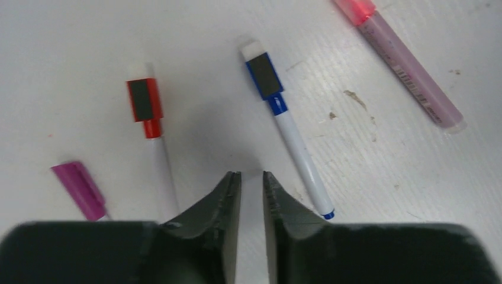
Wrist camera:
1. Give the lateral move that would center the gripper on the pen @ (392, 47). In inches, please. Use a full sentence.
For the fingers to line up with the pen @ (392, 47), the hand should shift 2.9 in to the right.
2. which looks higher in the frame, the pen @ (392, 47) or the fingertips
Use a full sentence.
The pen @ (392, 47) is higher in the frame.
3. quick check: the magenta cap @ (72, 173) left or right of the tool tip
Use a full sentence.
The lateral correction needed for the magenta cap @ (72, 173) is to the left.
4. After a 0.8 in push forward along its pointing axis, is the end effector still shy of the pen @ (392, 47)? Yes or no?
yes
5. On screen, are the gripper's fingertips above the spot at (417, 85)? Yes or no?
No.
